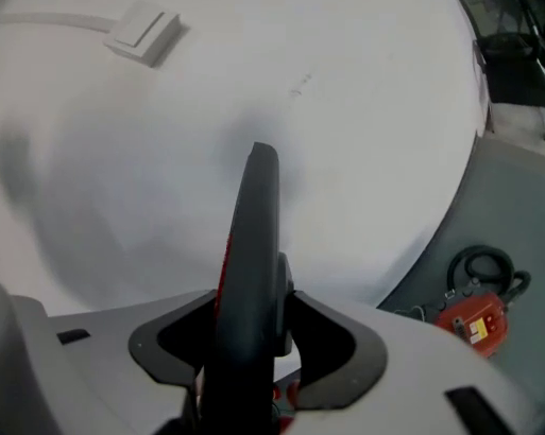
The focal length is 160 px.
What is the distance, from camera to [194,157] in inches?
9.13

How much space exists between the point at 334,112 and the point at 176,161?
293mm

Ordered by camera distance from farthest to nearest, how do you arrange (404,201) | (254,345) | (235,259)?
(404,201) → (235,259) → (254,345)

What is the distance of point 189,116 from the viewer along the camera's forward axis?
0.680ft

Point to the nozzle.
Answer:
[254,254]

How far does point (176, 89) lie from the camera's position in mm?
186

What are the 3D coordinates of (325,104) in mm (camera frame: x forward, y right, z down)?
(253, 100, -207)

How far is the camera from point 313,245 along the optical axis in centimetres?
35.0

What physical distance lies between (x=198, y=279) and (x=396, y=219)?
1.741ft

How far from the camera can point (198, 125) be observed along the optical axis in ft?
0.71

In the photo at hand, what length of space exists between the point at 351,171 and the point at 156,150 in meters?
0.36

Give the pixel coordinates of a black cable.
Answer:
(454, 266)

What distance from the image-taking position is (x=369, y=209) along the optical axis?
35.9 centimetres

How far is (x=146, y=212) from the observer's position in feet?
0.77

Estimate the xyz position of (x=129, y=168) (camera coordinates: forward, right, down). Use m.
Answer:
(0.202, -0.235, -0.082)

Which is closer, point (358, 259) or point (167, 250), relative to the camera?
point (167, 250)

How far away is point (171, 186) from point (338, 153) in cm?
31.1

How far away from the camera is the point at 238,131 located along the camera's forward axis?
23.6cm
